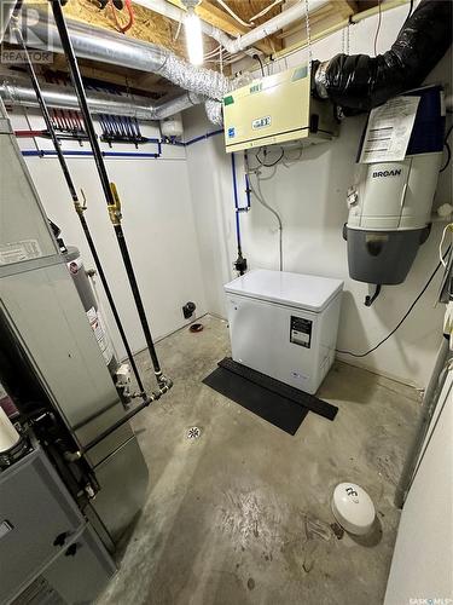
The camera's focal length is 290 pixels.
What's the depth to the black rubber mat at (282, 389), in meters? Just the number. Answer: 1.92
If I'm looking through this camera, how far away is the chest freezer lid at (286, 288), in meters? Just the number. Answer: 1.85
Distance of the white electrical wire at (267, 207) from the lens, in meters? Just the number. Answer: 2.12
Identify whichever of point (149, 516) and point (34, 330) lies farther from the camera. Answer: point (149, 516)
From the camera, how far is point (318, 494), in meters? Just the number. Answer: 1.39
At what distance from the camera does point (311, 40) appear, in meters? Just the number. Answer: 1.57
